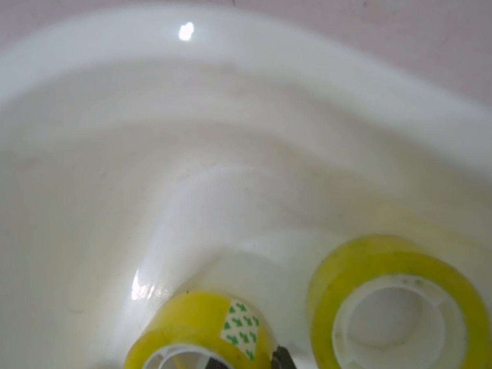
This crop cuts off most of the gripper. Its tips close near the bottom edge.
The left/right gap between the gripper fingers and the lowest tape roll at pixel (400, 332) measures 5.5 cm right.
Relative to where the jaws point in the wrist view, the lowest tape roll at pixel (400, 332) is 0.8 cm up.
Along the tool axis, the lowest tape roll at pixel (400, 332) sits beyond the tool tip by 0.7 cm.
